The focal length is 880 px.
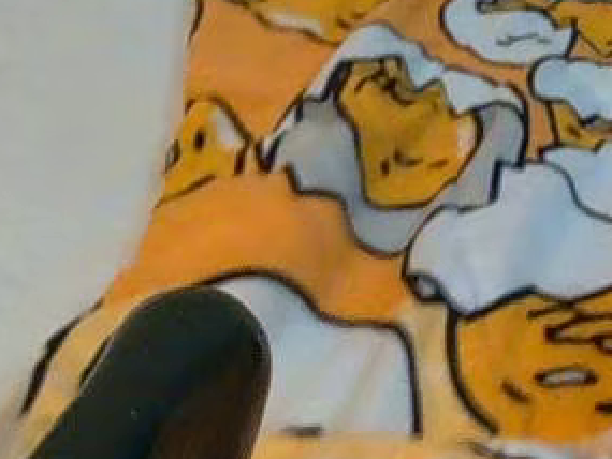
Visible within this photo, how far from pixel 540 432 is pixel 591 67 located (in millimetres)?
342

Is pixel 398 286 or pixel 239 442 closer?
pixel 239 442

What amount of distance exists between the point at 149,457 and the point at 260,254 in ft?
1.04

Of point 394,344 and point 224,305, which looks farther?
point 394,344

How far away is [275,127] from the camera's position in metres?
0.50

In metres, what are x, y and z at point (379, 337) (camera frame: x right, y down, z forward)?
(0.031, 0.046, 0.367)

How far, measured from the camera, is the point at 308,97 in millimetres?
516

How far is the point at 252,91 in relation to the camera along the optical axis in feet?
1.76

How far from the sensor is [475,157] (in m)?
0.49

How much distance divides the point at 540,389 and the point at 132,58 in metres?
0.35

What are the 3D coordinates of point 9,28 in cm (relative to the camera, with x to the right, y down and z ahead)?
(-18.5, -12.7, 61.1)

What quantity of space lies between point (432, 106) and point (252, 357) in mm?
454

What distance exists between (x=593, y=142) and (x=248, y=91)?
209mm

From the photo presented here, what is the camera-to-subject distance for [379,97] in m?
0.50

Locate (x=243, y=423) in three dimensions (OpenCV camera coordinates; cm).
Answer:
(-0.6, 2.1, 9.5)

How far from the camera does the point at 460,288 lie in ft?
1.29

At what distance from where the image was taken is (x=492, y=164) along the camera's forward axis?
48.3 cm

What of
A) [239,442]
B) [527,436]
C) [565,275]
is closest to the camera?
[239,442]

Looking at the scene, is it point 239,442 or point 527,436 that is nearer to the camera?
point 239,442

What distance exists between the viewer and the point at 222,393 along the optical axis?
0.09 metres

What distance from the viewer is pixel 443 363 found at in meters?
0.36

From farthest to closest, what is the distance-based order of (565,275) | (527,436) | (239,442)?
(565,275) > (527,436) > (239,442)

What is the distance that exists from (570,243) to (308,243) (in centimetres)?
13.7
